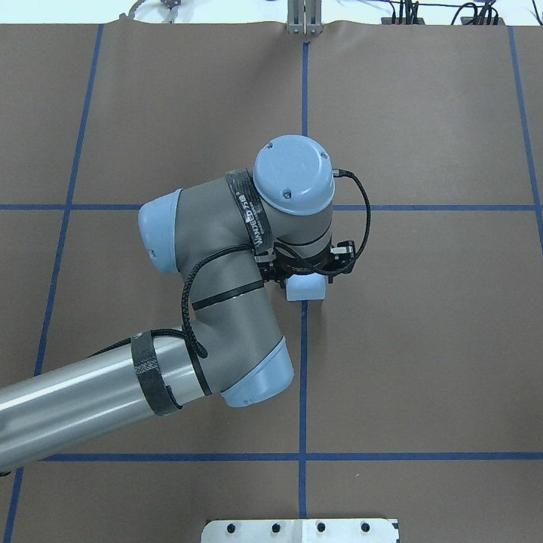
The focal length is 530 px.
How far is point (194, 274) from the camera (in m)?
0.484
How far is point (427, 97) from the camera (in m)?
0.983
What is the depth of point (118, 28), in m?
1.021
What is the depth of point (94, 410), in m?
0.475
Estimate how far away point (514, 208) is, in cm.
90.1
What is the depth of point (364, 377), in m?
0.798
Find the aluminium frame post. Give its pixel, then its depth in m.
(304, 16), 0.992 m
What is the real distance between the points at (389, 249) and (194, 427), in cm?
41.2
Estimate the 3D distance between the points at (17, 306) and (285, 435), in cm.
46.7
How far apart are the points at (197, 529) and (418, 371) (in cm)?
38.3
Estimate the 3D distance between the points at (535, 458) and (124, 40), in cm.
102.0
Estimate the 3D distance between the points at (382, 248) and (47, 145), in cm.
62.0
